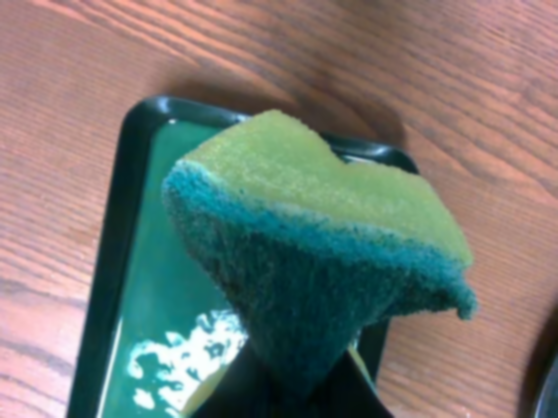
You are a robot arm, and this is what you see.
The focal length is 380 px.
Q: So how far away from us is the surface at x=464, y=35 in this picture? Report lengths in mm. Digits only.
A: 268
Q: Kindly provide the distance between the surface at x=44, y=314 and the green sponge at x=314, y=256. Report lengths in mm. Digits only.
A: 279
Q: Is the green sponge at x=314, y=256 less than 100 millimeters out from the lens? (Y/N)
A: Y.
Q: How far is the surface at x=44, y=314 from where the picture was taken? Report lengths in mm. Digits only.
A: 272
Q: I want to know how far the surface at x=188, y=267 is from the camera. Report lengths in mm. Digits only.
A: 269
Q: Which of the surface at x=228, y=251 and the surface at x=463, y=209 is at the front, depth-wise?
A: surface at x=228, y=251
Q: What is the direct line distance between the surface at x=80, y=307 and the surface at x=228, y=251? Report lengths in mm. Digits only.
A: 251
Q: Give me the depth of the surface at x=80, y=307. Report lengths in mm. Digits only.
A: 273
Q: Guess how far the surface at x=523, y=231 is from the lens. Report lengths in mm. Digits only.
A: 274
